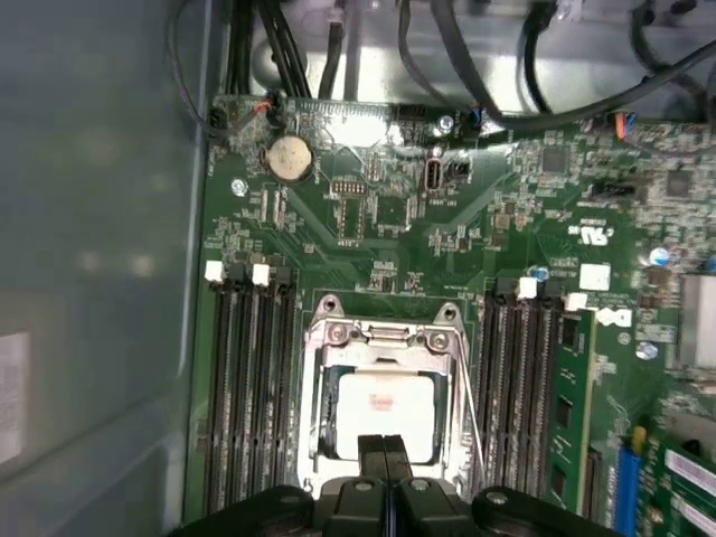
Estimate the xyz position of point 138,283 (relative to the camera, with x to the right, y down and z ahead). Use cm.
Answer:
(-7.8, 0.4, 15.8)

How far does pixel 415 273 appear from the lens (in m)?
0.21

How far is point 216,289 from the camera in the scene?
0.20m

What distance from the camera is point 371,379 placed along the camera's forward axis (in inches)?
7.84

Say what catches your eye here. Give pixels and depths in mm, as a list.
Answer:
- green motherboard (369, 236): 207 mm
- metal-framed socket (385, 337): 201 mm
- cpu (383, 407): 198 mm

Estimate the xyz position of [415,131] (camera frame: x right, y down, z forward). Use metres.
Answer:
(0.028, -0.066, 0.207)

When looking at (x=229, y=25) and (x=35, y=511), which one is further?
(x=229, y=25)

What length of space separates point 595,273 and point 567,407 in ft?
0.21

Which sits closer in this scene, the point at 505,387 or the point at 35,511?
the point at 35,511

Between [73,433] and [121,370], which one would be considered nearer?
[73,433]

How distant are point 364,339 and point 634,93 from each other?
16.1 cm

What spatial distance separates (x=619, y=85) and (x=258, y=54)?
0.593ft

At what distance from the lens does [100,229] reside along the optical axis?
13.4cm

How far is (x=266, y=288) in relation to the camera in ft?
0.65

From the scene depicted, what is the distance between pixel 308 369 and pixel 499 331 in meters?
0.09

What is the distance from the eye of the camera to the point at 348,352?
20.1 cm

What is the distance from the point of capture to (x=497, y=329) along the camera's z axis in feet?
0.66

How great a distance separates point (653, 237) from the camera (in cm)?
20.5
